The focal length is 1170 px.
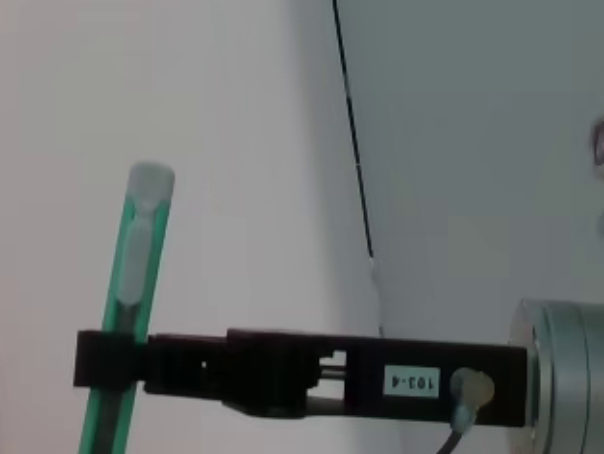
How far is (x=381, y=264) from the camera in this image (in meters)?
0.93

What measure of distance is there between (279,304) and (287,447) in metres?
0.10

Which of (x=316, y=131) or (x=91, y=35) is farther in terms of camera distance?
(x=316, y=131)

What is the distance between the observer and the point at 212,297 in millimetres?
757

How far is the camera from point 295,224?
85.0 cm

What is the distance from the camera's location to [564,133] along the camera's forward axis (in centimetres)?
85.6

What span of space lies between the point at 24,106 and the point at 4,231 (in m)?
0.07

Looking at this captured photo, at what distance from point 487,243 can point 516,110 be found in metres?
0.10

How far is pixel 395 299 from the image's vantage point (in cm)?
92.6

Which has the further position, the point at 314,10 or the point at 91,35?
the point at 314,10

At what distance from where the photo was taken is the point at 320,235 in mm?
875

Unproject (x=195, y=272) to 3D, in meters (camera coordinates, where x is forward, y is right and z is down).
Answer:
(0.745, -0.068, 0.029)

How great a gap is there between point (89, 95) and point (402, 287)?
1.098 feet

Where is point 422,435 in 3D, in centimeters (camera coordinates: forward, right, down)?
(91.4, 9.3, 16.2)

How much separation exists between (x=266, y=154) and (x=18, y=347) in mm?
277

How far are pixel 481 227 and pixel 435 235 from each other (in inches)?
1.52

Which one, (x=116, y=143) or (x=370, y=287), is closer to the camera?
(x=116, y=143)

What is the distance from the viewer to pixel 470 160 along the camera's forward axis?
89.4 centimetres

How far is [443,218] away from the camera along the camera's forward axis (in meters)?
0.91

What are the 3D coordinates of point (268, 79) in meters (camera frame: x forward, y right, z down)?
(0.852, -0.025, -0.108)

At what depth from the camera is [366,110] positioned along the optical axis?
939mm
